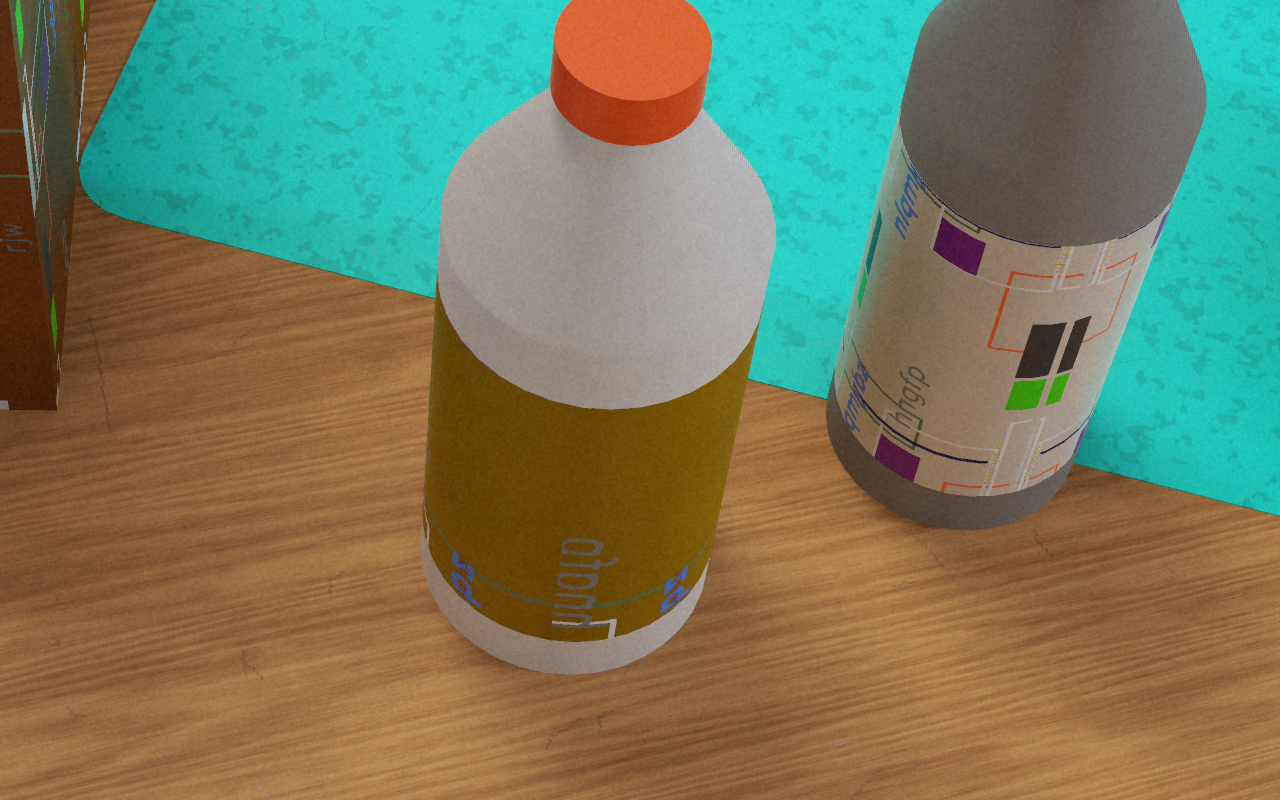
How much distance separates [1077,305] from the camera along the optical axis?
641 mm

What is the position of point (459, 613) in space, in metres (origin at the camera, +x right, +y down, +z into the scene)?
(-0.042, 0.049, 0.677)

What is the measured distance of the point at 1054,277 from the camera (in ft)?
2.070

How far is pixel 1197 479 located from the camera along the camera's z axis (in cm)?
72.8

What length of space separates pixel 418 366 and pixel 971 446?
5.52 inches

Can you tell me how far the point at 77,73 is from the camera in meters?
0.748

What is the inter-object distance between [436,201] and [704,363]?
183mm

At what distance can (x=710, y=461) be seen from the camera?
0.630m

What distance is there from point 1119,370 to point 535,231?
0.741 feet

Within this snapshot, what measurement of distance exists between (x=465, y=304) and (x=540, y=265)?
0.023 meters

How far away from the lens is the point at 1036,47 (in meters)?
0.595

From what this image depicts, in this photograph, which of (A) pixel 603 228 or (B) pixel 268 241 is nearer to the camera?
(A) pixel 603 228

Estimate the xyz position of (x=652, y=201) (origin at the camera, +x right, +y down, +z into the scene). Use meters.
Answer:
(0.002, -0.038, 0.566)

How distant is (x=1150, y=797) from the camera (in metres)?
0.675

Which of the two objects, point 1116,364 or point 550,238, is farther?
point 1116,364

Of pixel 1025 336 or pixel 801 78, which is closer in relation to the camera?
pixel 1025 336

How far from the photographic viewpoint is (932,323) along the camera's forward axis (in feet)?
2.149
